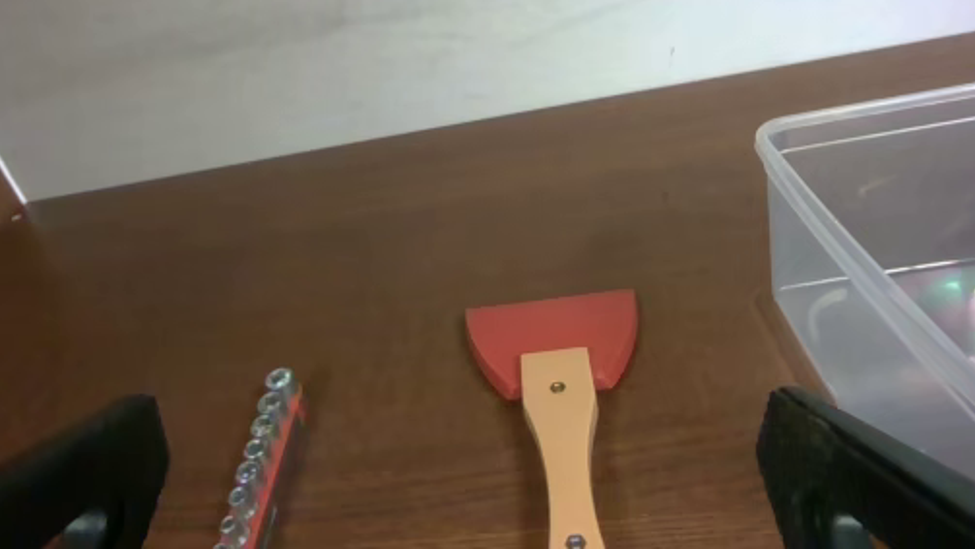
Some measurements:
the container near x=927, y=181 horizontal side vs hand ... right
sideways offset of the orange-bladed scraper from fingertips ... 4.5 cm right
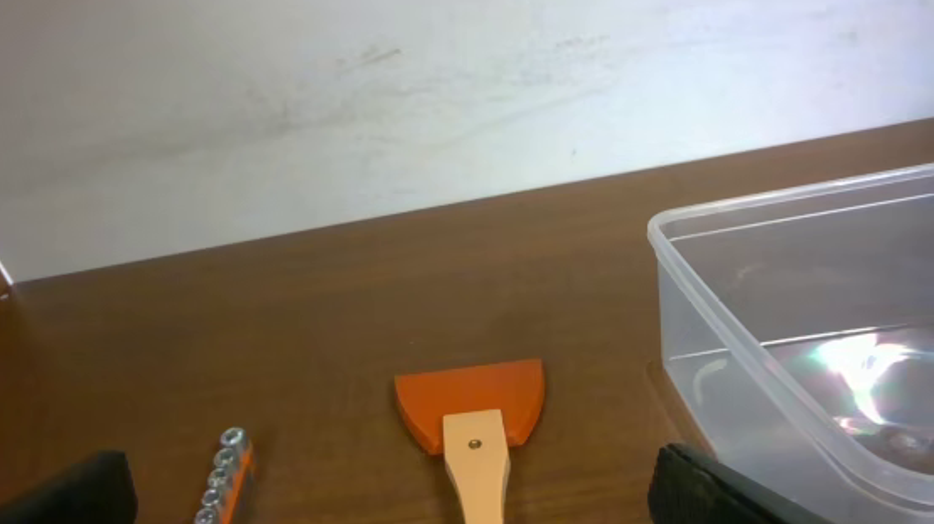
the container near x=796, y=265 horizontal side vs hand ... right
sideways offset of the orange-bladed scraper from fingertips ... 4.3 cm right
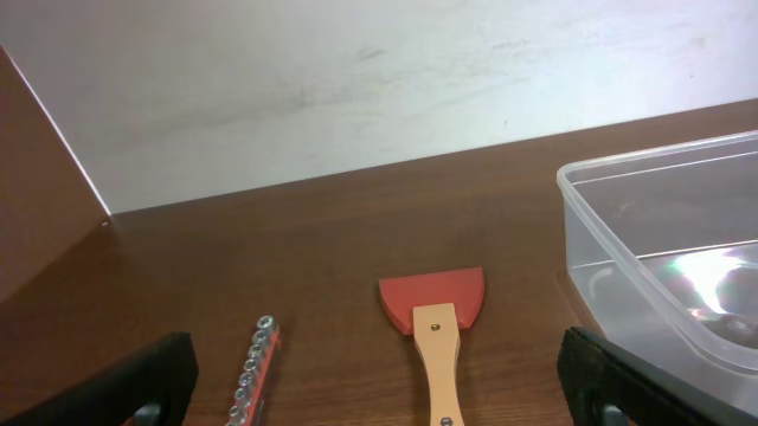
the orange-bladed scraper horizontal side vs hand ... right
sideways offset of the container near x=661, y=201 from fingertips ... 22.4 cm right
